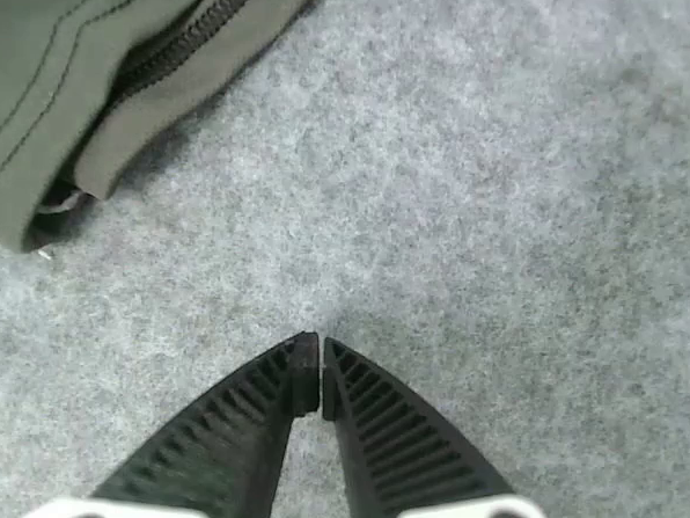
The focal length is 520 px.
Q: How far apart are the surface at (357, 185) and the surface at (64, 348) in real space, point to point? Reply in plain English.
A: Roughly 0.087 m in a straight line.
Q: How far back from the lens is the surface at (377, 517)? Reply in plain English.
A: 0.075 m from the camera.
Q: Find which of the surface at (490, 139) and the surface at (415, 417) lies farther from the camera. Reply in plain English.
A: That's the surface at (490, 139).
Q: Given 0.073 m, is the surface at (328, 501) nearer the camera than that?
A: No
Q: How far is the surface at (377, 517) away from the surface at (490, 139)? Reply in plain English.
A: Close to 0.100 m.
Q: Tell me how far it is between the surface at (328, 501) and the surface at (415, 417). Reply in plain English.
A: 0.050 m or so.
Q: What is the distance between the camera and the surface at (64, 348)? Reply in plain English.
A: 0.138 m, roughly.
